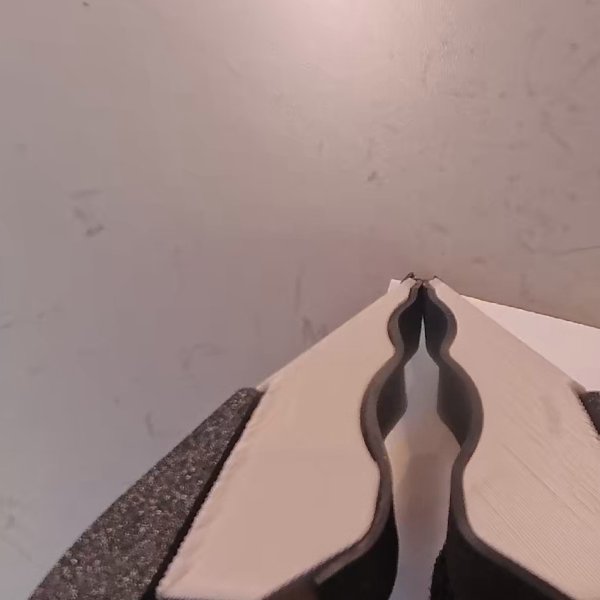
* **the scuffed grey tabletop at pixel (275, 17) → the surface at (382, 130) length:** 5.5 centimeters
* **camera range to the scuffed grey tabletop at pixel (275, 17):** 19.0 centimeters
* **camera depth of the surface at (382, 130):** 16.8 centimeters
